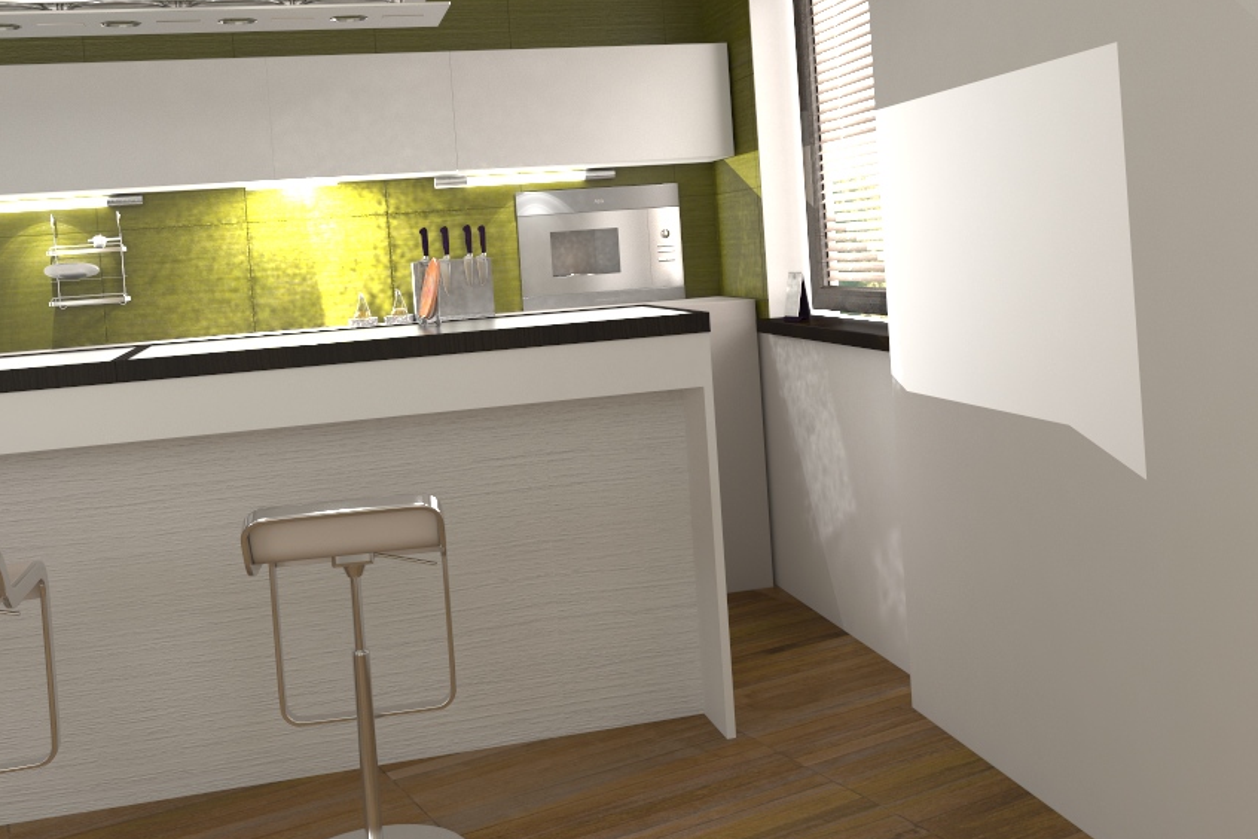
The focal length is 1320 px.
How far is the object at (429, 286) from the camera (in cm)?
378.6
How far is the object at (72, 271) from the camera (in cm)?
470.0
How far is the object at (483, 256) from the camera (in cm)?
499.1
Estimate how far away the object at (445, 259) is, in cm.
495.8
